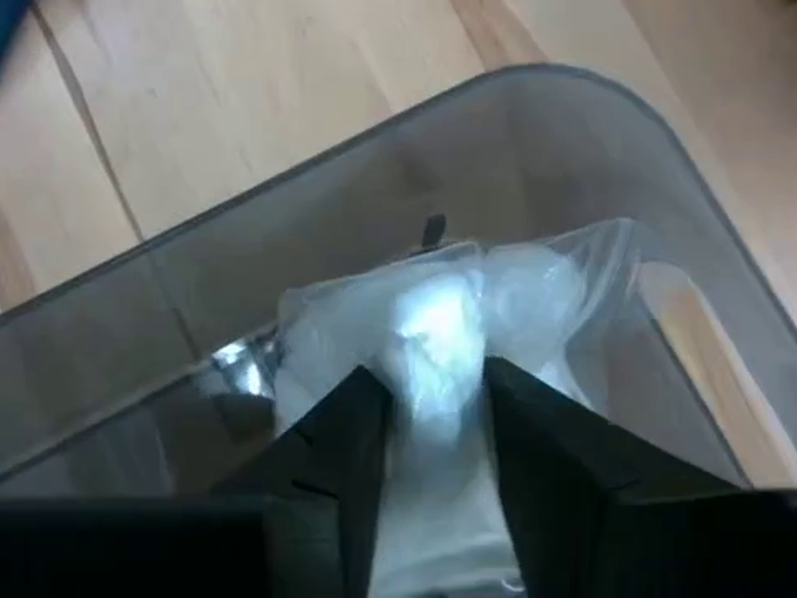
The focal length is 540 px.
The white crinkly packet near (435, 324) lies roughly 20 mm from the fingertips.
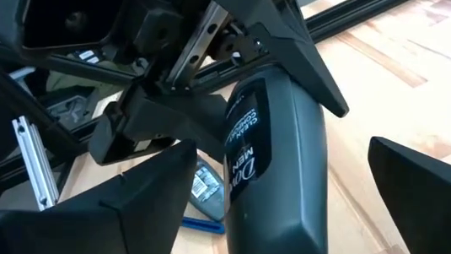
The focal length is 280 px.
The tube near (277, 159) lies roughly 37 mm from the fingertips.
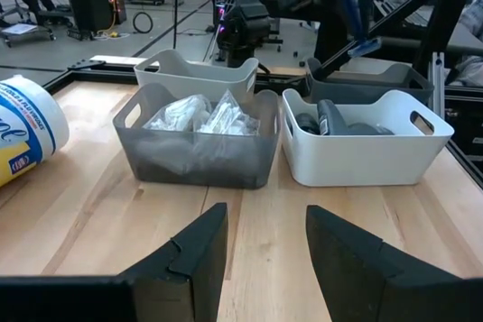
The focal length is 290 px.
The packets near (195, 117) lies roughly 296 mm from the fingertips.
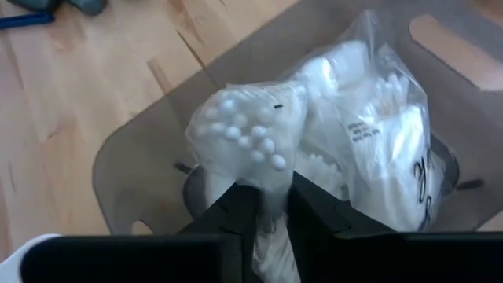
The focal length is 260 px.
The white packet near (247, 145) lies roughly 26 mm from the fingertips.
